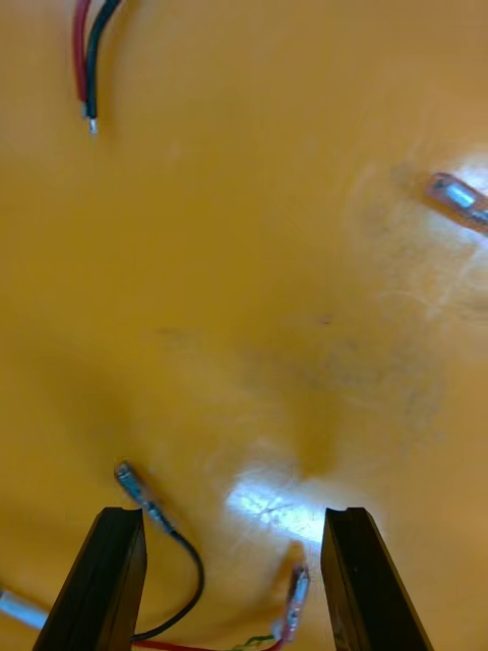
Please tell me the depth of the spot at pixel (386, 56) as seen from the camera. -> 78 millimeters
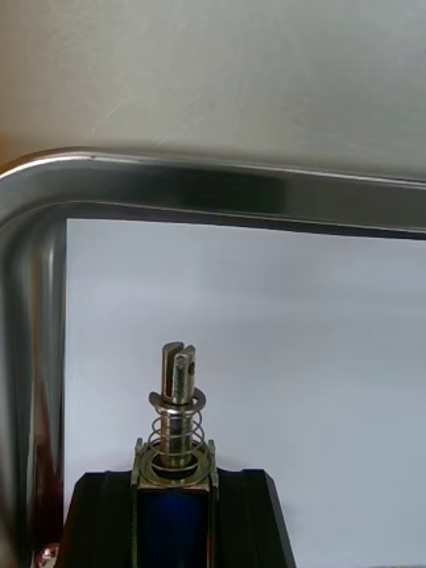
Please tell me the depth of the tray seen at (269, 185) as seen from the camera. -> 116 millimeters
